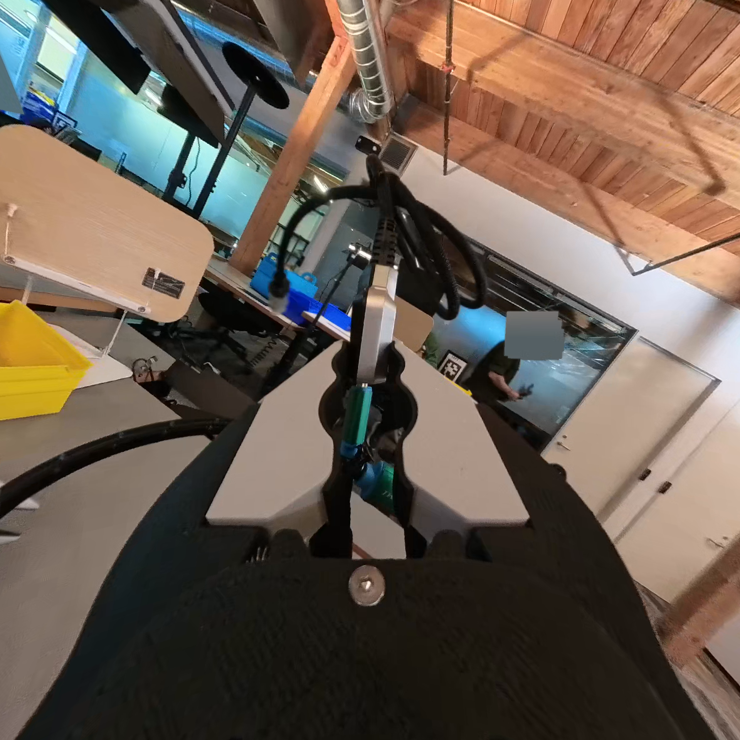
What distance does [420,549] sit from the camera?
0.422m

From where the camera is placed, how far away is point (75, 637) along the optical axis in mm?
303

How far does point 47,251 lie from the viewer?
0.558 m

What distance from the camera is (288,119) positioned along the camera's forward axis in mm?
4130

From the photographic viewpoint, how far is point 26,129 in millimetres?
518

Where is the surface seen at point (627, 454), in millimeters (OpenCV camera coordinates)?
(3004, 988, 3625)

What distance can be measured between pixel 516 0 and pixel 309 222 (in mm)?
2923

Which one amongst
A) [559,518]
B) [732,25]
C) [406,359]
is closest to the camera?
[559,518]

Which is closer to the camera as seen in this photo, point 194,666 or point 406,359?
point 194,666

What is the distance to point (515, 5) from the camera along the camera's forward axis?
2.219 metres

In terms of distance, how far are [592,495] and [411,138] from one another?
4824 millimetres

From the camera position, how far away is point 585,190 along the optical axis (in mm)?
3365

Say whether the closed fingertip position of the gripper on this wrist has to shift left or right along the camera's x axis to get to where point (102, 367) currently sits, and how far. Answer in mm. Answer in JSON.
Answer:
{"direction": "left", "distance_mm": 577}

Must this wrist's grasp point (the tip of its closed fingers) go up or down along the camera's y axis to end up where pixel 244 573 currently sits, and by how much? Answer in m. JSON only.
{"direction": "down", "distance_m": 0.047}

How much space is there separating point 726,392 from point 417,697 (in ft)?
16.513

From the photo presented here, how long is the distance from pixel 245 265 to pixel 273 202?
2.058 feet

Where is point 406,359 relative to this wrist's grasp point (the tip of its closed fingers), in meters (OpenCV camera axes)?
(0.014, 0.009, -0.036)

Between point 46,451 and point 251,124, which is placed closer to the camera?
point 46,451

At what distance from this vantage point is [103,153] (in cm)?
430.6

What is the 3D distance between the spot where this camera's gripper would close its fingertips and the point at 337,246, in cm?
439.3

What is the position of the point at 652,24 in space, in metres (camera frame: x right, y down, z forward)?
(1.723, -2.104, 1.893)

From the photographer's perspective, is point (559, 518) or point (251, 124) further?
point (251, 124)

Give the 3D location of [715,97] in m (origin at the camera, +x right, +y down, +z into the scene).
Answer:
(2.275, -1.795, 2.044)

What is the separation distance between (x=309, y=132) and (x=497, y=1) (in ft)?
5.384

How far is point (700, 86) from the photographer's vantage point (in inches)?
80.32

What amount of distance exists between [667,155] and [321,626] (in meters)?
3.399

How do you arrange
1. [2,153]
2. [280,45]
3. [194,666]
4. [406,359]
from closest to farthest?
[194,666]
[406,359]
[2,153]
[280,45]
